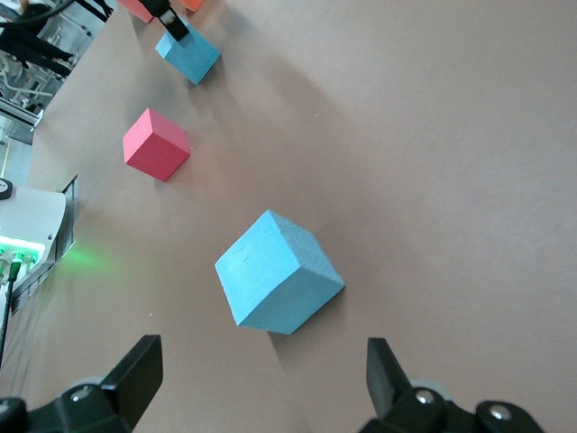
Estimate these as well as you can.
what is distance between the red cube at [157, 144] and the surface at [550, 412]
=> The straight-line distance between the red cube at [157, 144] and the surface at [550, 412] is 44.6 cm.
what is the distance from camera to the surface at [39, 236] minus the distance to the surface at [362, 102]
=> Relative to the surface at [362, 102], the surface at [39, 236] is further back by 28.7 cm.
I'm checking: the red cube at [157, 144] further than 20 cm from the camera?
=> yes
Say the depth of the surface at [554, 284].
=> The surface at [554, 284] sits 18.9 cm from the camera.
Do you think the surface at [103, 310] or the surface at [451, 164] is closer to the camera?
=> The surface at [103, 310] and the surface at [451, 164] differ in depth, and the closer of them is the surface at [451, 164].
